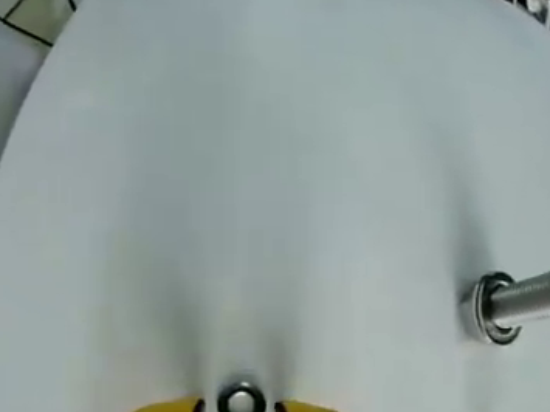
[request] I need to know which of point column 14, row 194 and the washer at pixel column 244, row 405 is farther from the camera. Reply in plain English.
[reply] Checking point column 14, row 194 against the washer at pixel column 244, row 405, the farther from the camera turns out to be point column 14, row 194.
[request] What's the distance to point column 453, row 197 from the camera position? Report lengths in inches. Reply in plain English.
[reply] From the viewpoint of this photo, point column 453, row 197 is 6.4 in away.
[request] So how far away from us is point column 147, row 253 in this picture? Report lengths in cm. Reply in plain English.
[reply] From the viewpoint of this photo, point column 147, row 253 is 13.0 cm away.
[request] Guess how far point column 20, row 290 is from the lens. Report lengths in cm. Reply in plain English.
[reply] From where the picture was taken, point column 20, row 290 is about 11.5 cm away.
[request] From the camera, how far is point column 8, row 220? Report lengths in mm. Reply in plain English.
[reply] In this image, the depth of point column 8, row 220 is roughly 127 mm.
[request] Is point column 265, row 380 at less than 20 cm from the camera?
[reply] Yep
